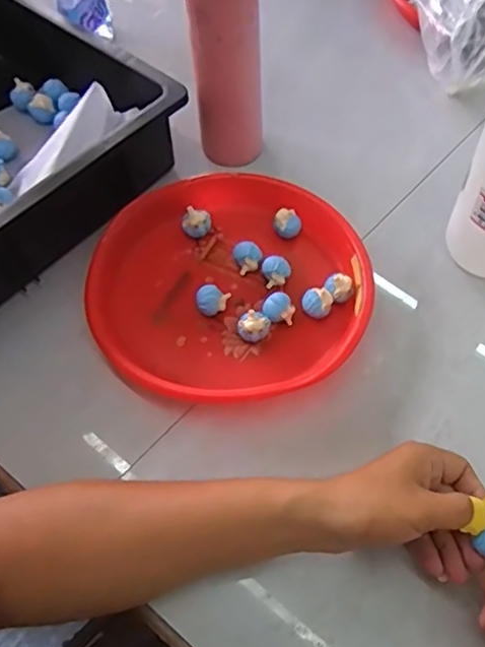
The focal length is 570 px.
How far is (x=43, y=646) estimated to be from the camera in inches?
40.78

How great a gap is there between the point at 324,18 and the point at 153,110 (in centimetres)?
37.2

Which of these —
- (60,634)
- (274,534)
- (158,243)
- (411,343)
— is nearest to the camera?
(274,534)

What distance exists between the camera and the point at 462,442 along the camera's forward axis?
0.469m

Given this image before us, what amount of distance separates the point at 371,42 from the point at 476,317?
1.454 feet

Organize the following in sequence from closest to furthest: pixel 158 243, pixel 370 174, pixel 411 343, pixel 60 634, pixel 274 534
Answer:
pixel 274 534, pixel 411 343, pixel 158 243, pixel 370 174, pixel 60 634

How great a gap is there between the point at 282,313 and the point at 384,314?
0.332 feet

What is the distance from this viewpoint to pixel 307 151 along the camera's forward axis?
2.194 ft

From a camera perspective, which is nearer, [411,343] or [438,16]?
[411,343]

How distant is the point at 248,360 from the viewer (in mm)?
519

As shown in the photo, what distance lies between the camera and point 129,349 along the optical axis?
20.66 inches

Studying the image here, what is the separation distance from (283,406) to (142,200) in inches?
9.76

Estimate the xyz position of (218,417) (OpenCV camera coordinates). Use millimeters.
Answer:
(-19, 83, 494)

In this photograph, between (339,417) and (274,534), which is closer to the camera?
(274,534)

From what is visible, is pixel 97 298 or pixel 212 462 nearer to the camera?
pixel 212 462

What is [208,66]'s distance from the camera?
55.4 cm

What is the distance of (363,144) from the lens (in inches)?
26.36

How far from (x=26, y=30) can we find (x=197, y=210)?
313 mm

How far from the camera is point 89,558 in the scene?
384 millimetres

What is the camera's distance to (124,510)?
0.394 meters

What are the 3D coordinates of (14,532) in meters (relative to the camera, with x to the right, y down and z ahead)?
(-0.147, 0.139, 0.388)

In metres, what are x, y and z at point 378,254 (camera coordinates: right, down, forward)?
(0.142, -0.069, 0.578)

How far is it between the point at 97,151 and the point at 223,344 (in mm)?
202
